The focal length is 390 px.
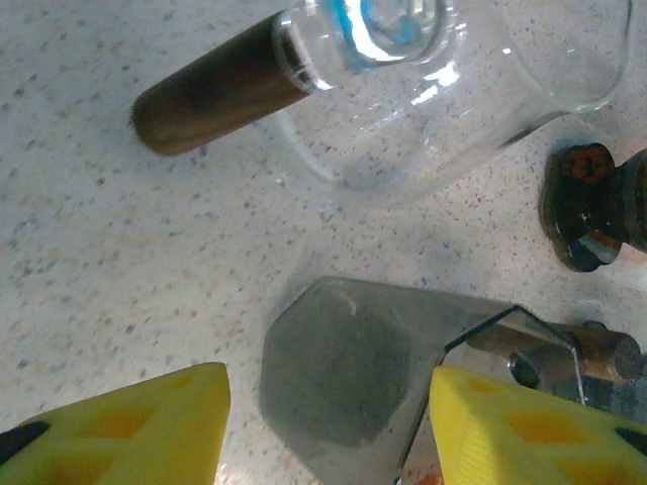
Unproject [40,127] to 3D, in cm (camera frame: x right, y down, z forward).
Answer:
(-10.1, -4.1, 13.9)

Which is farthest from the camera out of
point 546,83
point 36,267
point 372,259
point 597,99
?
point 597,99

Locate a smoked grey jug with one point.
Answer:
[334,375]

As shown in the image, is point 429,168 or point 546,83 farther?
point 546,83

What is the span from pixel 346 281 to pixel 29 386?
0.13m

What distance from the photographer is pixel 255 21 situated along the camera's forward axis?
0.582ft

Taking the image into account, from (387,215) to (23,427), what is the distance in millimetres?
176

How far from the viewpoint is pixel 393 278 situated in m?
0.21

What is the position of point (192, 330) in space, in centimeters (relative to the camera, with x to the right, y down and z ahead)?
(-5.4, 3.7, 16.3)

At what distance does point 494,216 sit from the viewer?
0.25 metres

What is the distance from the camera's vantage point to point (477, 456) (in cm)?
6.6

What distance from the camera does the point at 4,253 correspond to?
134mm

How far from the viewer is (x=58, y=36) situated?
0.14 meters

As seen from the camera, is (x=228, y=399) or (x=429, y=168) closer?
(x=228, y=399)

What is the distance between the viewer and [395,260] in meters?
0.21

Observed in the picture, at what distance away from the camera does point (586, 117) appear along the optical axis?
0.30 meters

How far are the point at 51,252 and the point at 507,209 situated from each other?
0.823 feet
